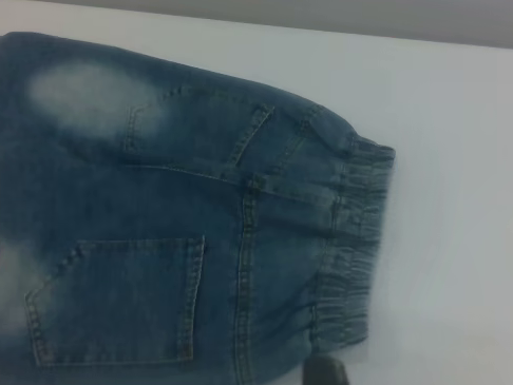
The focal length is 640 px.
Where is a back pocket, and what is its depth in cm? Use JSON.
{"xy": [116, 305], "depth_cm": 50.9}
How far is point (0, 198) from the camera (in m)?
0.583
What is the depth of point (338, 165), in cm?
60.5
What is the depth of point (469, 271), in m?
0.535
